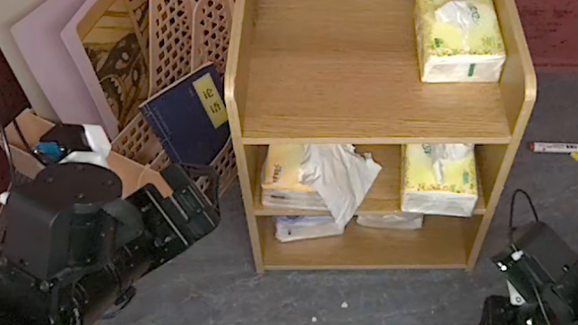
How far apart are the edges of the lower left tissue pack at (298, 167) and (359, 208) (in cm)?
9.8
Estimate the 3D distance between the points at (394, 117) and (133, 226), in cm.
32.3
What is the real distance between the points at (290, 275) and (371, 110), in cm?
34.4
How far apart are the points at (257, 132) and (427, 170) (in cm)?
22.2
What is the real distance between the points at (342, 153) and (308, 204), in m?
0.079
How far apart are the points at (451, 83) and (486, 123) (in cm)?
6.5
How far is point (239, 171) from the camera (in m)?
0.766
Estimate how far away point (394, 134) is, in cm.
72.0
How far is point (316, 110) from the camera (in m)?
0.747
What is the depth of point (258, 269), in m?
0.964
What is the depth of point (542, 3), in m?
1.160
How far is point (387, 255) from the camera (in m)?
0.960
